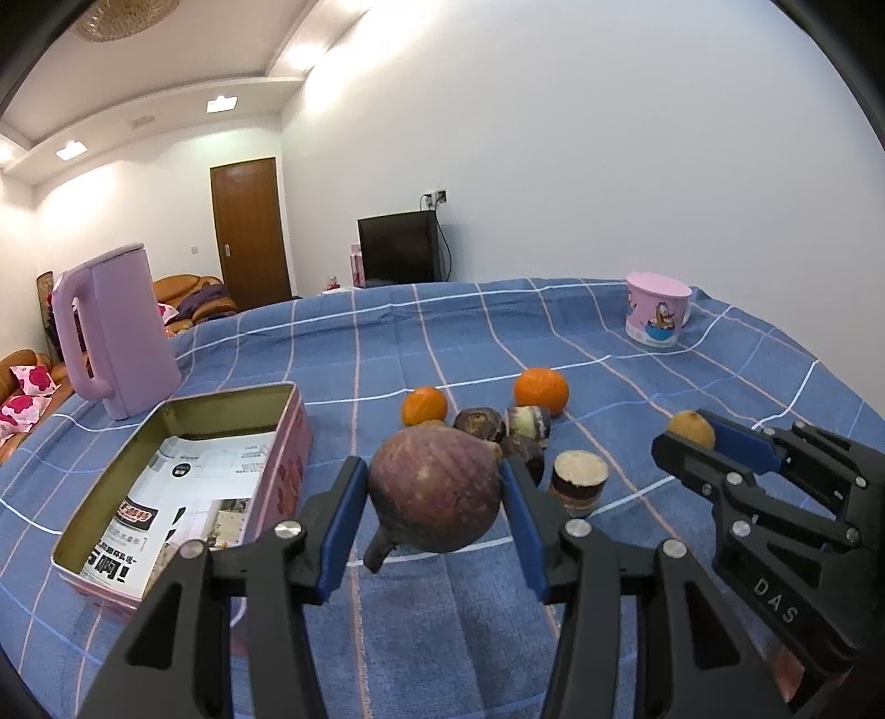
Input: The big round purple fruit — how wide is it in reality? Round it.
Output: ~0.04 m
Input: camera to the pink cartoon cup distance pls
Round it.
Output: ~0.36 m
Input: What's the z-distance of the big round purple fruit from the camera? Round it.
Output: ~0.10 m
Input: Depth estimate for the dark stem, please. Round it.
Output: ~0.12 m
